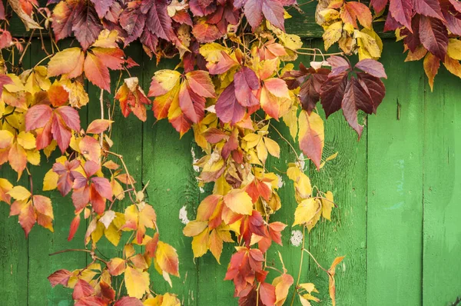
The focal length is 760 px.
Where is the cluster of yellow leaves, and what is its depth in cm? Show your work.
Position in the image: (309, 201)
Opposite edges: (292, 164), (317, 221)
Apparent span = √((317 - 292)² + (221 - 164)²) = 62 px
True span ≈ 12.4 cm
Depth = focal length × true span / apparent span = 760 × 12.4 / 62 = 152.0 cm
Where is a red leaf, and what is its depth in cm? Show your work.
Position in the image: (356, 104)
Opposite edges: (354, 78), (359, 138)
Apparent span = √((359 - 354)² + (138 - 78)²) = 60 px
True span ≈ 10.6 cm
Depth = focal length × true span / apparent span = 760 × 10.6 / 60 = 134.3 cm
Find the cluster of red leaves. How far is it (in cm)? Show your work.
Position in the image: (340, 88)
Opposite edges: (287, 83), (385, 91)
Apparent span = √((385 - 287)² + (91 - 83)²) = 98 px
True span ≈ 17.3 cm
Depth = focal length × true span / apparent span = 760 × 17.3 / 98 = 134.2 cm
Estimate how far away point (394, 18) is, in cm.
141.9
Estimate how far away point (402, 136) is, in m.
1.581
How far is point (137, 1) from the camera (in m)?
1.424
